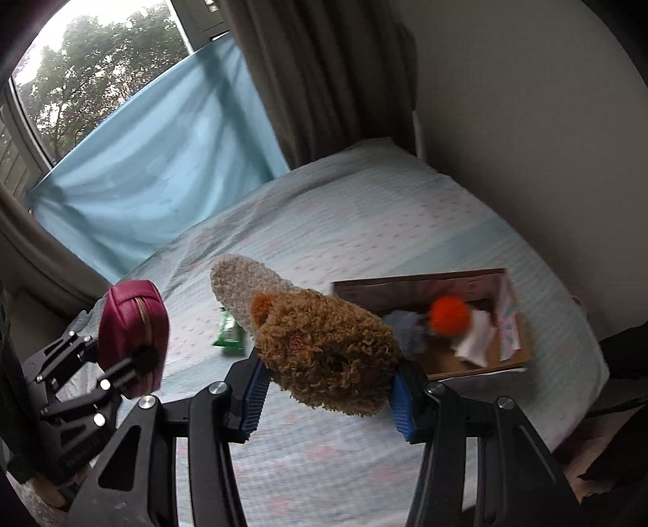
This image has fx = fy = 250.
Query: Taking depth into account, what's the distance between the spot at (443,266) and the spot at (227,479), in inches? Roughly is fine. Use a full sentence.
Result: The vector from the spot at (443,266) to the spot at (227,479) has a length of 20 in.
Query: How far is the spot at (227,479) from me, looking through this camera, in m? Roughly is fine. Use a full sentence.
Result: The camera sees the spot at (227,479) at a depth of 0.04 m.
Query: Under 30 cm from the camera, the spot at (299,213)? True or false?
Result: false
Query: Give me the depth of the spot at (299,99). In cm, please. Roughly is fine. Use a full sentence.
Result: The camera sees the spot at (299,99) at a depth of 66 cm.
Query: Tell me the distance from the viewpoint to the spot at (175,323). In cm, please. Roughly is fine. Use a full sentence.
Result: The spot at (175,323) appears at a camera distance of 60 cm.
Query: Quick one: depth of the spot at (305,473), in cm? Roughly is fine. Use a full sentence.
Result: In this image, the depth of the spot at (305,473) is roughly 32 cm.
